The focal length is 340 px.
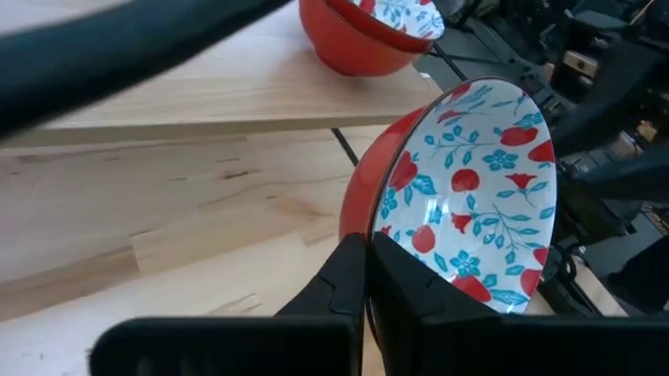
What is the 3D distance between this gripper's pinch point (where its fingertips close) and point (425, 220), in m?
0.06

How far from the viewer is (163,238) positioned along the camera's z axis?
0.29m

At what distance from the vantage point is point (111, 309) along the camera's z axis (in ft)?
0.79

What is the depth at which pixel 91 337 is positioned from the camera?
8.93 inches

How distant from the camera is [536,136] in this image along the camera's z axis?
151 millimetres

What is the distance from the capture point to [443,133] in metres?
0.15

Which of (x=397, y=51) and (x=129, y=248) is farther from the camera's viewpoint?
(x=129, y=248)

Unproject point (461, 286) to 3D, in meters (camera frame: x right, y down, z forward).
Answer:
(0.060, 0.046, 0.162)

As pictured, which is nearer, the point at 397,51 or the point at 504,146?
the point at 504,146

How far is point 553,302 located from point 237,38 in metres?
0.53

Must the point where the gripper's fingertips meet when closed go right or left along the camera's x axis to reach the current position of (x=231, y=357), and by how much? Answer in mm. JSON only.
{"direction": "left", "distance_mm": 21}

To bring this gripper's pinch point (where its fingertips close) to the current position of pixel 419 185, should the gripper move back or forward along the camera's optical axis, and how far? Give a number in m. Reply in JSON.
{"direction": "forward", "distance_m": 0.046}

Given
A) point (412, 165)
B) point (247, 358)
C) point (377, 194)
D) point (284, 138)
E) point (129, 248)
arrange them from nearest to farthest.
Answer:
1. point (247, 358)
2. point (377, 194)
3. point (412, 165)
4. point (129, 248)
5. point (284, 138)

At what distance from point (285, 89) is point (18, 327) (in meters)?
0.23

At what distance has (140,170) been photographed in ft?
1.03

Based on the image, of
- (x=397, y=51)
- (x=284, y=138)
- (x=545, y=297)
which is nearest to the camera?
(x=397, y=51)

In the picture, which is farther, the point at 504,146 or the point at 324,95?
the point at 324,95

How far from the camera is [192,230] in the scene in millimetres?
304

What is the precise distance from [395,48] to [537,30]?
483.7cm

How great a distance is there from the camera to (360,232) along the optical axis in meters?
0.10

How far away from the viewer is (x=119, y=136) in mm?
164

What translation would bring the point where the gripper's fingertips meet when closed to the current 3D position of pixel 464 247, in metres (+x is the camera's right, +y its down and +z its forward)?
(0.054, 0.009, 0.060)

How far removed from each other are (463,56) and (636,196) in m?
4.07

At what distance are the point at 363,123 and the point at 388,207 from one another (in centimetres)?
14.1

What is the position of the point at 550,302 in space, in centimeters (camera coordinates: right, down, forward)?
(31.3, 16.3, 49.1)

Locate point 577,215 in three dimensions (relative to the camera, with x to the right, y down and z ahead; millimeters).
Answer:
(313, 32, 435)

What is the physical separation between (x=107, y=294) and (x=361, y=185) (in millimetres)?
234
